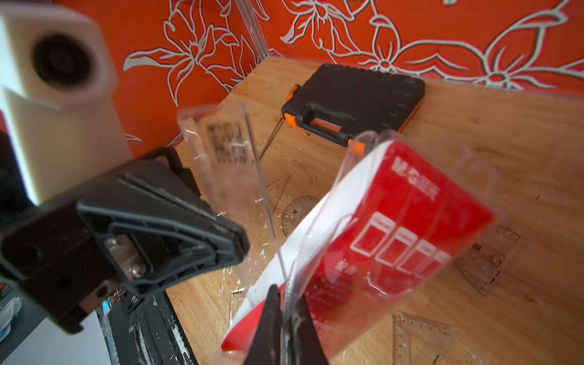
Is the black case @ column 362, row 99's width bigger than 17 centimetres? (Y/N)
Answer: Y
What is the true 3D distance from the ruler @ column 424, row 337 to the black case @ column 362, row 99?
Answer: 38.8 centimetres
